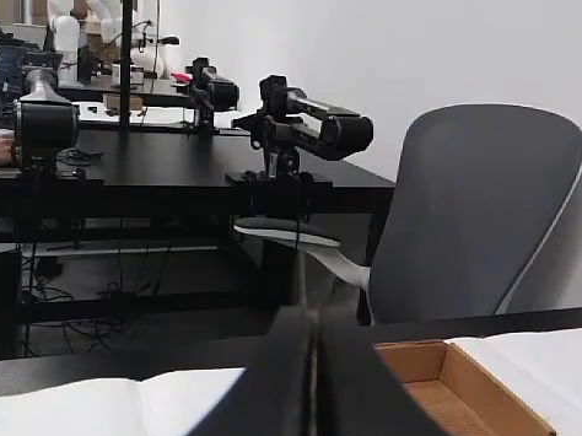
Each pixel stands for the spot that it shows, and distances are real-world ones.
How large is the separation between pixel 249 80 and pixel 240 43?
23.9 cm

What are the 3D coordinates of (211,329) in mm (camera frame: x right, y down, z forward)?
(-278, 392, 2165)

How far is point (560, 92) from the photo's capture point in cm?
107.9

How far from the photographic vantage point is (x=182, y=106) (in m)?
2.88

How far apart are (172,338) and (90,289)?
0.47 m

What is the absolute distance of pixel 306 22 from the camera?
6.702ft

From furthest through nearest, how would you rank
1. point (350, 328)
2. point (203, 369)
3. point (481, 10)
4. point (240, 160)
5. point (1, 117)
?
point (240, 160) → point (1, 117) → point (481, 10) → point (203, 369) → point (350, 328)

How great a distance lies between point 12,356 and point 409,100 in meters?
1.23

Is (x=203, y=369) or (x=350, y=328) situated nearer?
(x=350, y=328)

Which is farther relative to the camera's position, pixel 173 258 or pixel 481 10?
pixel 173 258

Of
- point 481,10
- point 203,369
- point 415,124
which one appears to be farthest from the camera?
point 415,124

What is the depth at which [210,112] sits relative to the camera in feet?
7.21

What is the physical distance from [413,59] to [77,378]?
1178 mm

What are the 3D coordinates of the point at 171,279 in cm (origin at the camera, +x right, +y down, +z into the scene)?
(-48.3, 24.7, 248.4)

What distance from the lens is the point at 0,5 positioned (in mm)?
4523

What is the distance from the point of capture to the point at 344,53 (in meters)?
1.80

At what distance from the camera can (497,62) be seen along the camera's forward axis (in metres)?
1.22

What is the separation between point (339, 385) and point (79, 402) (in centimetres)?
49.6

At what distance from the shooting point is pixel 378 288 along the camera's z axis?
1.38 metres

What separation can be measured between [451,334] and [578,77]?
0.58 m

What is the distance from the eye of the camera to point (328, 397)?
0.10m

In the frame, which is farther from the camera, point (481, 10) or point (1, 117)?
point (1, 117)

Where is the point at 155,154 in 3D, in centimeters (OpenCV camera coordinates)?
(-38.5, -18.2, 172.9)
